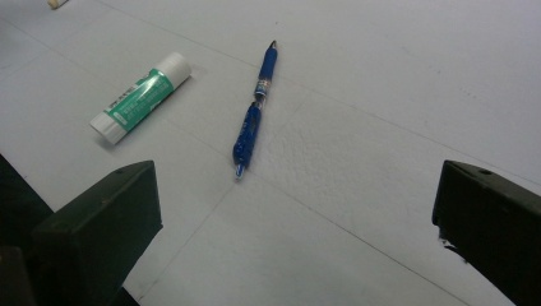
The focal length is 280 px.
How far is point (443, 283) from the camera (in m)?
0.155
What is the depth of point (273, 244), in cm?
17.7
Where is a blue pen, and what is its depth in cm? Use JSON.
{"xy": [243, 149], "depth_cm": 20.2}
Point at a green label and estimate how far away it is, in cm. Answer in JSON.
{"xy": [146, 94], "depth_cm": 23.4}
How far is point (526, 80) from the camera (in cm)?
22.1
